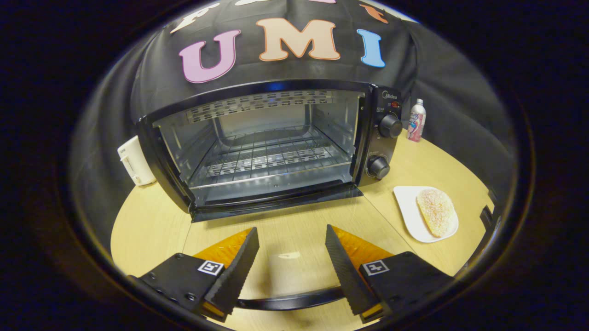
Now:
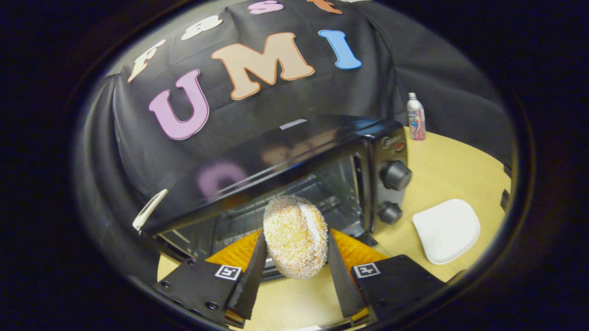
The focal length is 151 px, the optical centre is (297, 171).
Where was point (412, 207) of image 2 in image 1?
[395, 182]
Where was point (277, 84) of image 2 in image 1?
[303, 58]
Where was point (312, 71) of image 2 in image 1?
[338, 57]
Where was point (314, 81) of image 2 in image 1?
[336, 66]
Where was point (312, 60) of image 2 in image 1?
[341, 49]
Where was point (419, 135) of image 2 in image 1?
[414, 136]
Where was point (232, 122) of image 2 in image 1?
[250, 79]
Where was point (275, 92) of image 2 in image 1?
[299, 64]
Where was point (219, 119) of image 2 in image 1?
[240, 72]
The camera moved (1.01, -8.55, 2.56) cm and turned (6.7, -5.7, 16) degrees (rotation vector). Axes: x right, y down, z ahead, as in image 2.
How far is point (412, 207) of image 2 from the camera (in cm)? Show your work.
Match in image 1: (395, 182)
Lens distortion: too large to triangulate
Estimated depth ≈ 21.8 cm
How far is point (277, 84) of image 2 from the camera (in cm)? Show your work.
Match in image 1: (303, 58)
Lens distortion: too large to triangulate
Estimated depth ≈ 46.8 cm
